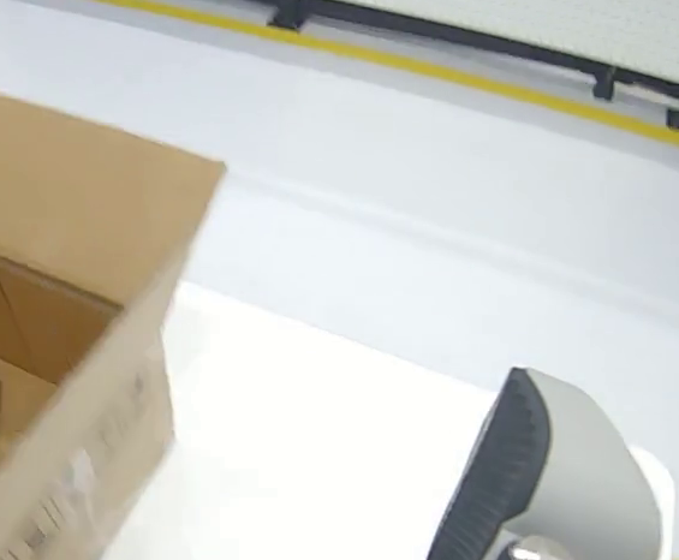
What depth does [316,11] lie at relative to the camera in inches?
96.58

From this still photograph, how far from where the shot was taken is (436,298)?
1537 millimetres

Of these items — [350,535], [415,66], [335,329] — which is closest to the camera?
[350,535]

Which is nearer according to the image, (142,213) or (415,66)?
(142,213)

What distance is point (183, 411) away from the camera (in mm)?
514

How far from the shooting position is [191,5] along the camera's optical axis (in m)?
2.45

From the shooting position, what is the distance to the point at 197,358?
55.3 cm

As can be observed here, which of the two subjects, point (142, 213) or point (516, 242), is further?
point (516, 242)

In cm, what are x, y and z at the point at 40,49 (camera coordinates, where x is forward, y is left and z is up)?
(211.4, 111.4, 85.6)

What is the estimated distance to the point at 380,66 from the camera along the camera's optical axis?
7.448ft

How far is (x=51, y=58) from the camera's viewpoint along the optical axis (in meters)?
2.08

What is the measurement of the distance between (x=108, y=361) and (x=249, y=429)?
0.716 feet

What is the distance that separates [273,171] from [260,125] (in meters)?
0.24

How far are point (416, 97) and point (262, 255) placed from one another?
93.7 centimetres

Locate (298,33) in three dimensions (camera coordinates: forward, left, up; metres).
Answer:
(2.380, 0.168, 0.927)

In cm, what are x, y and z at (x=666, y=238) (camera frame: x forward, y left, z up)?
(182.7, -90.1, 9.6)

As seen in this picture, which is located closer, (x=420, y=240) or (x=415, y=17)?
(x=420, y=240)

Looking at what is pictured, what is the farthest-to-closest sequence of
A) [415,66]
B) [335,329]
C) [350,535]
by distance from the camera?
1. [415,66]
2. [335,329]
3. [350,535]

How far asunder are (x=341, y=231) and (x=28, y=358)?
1.22 m

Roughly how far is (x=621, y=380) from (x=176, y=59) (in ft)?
5.80

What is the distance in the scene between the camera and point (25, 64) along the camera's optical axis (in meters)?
2.04

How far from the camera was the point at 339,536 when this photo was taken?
0.46 m

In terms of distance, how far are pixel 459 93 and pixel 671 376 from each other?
1.18 metres
